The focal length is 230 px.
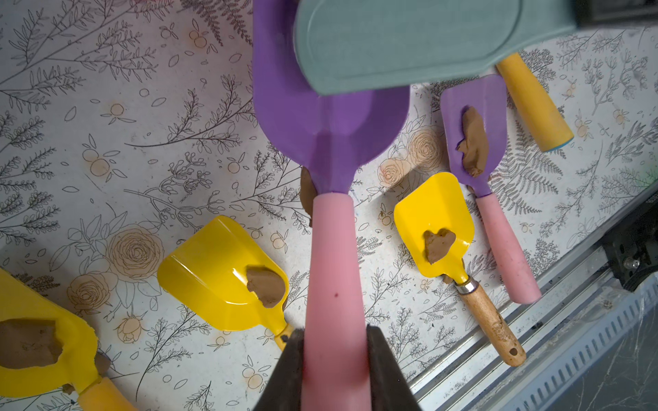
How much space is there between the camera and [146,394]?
0.613 feet

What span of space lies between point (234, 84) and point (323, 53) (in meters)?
0.129

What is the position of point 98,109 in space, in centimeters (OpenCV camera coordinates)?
(-17.3, -6.7, 17.1)

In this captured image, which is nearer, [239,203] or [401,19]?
[401,19]

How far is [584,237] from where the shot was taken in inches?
10.75

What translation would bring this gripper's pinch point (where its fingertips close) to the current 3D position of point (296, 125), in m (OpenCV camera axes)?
(-0.017, -0.085, 0.009)

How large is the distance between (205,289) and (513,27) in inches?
8.83

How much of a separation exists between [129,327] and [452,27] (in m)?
0.271

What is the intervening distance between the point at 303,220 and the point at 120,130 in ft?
0.501

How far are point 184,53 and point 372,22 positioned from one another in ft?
0.552

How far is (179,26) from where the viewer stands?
0.586 ft

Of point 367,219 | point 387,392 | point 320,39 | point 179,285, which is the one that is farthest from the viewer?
point 367,219

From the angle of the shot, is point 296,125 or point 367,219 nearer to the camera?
point 296,125

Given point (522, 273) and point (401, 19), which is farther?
point (522, 273)

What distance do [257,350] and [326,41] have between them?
22.1 cm

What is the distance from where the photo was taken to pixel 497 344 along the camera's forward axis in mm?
225

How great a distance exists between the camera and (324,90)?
0.323ft

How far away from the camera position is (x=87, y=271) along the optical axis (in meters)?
0.175

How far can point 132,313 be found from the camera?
18.2cm

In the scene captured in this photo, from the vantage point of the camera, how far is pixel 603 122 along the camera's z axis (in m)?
0.271

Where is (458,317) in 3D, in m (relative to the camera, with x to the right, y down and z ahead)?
(0.130, 0.109, 0.241)

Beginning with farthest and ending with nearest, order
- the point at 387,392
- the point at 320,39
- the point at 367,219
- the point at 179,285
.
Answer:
the point at 367,219, the point at 179,285, the point at 320,39, the point at 387,392

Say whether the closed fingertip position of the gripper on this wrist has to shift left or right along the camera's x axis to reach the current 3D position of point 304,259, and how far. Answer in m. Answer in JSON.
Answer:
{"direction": "left", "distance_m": 0.026}

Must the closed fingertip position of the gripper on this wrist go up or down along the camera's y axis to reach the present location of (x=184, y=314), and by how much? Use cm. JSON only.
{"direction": "down", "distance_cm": 3.3}

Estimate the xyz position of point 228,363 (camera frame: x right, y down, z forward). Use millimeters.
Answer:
(-90, 126, 199)

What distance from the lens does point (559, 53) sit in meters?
0.253

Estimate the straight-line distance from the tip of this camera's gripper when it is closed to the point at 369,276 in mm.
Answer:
130
